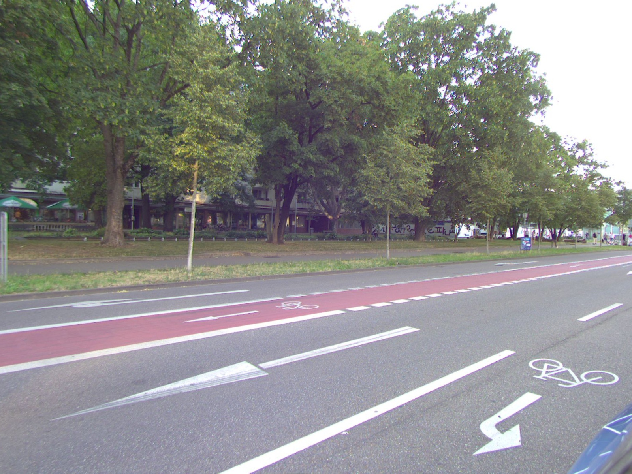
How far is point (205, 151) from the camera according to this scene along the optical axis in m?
11.0

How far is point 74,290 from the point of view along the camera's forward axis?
8.89 meters

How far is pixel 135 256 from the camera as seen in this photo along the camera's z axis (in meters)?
15.2

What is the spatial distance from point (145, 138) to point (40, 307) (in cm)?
545

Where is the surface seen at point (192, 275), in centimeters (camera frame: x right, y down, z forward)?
(-362, 109, 1133)

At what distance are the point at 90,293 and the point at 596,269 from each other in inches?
743

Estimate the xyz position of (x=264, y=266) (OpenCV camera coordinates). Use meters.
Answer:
(-1.96, 1.07, 14.95)

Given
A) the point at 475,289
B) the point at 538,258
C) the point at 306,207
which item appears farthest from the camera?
the point at 306,207

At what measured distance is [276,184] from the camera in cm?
2171

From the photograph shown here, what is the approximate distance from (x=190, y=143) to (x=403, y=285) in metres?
7.32

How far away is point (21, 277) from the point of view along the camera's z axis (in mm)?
10063

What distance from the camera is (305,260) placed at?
55.7 ft

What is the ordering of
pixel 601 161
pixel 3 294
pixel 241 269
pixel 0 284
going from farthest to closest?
pixel 601 161, pixel 241 269, pixel 0 284, pixel 3 294

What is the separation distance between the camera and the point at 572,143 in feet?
191

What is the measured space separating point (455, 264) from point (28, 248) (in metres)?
18.2

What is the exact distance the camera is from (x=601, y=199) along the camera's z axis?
37620mm

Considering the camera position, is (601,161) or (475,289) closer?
(475,289)

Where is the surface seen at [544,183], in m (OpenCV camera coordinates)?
(18.57, -4.21, 32.66)

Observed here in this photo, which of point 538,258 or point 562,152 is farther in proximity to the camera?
point 562,152

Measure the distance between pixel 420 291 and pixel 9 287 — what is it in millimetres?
9551

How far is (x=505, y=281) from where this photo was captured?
1239cm

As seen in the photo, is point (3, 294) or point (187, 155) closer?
point (3, 294)

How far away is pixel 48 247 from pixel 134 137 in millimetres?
7316
